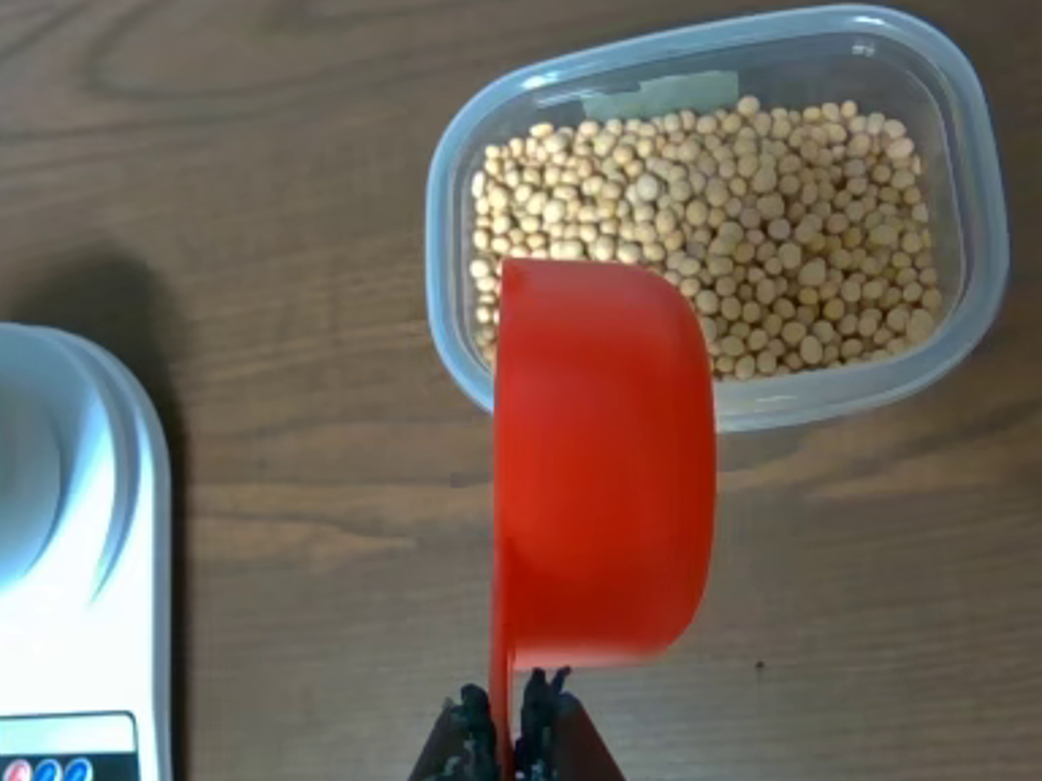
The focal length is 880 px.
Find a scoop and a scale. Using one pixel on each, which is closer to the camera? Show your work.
Scoop: at (606, 421), depth ~ 9.5 cm
Scale: at (1, 717), depth ~ 34.4 cm
Comparison: 9.5 < 34.4
Closer to the camera: scoop
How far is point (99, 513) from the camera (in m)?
0.331
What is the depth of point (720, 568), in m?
0.301
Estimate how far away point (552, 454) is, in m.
0.094
